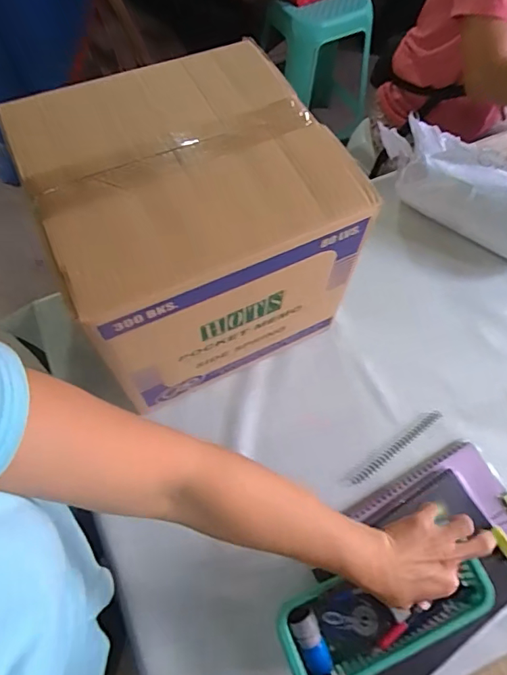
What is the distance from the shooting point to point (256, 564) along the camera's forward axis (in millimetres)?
577

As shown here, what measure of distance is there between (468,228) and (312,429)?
16.92 inches

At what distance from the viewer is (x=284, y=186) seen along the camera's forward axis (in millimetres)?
455

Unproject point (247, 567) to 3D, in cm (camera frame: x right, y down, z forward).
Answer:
(-0.7, 27.2, 57.7)

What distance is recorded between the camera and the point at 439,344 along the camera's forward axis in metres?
0.740

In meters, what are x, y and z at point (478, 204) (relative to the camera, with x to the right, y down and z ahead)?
(0.364, -0.216, 0.739)

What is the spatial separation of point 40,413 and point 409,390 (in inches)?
22.14

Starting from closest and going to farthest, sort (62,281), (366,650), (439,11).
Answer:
(62,281)
(366,650)
(439,11)

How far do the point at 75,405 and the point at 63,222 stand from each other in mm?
196

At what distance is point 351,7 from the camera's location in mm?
1751

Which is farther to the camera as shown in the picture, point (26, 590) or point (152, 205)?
point (152, 205)

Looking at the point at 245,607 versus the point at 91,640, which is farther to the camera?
the point at 245,607

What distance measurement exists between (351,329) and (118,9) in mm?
1805

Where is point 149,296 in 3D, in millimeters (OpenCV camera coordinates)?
(-89, -35, 404)

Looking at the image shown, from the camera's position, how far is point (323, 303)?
607 millimetres

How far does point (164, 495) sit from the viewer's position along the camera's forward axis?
1.133 feet

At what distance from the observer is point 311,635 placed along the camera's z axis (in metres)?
0.521

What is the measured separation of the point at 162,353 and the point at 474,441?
466 mm

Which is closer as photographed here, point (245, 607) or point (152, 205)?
point (152, 205)

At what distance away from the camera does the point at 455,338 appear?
745 mm

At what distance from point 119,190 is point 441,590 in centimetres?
49.4

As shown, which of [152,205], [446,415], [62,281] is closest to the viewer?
[62,281]

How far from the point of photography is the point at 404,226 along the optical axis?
0.825 meters
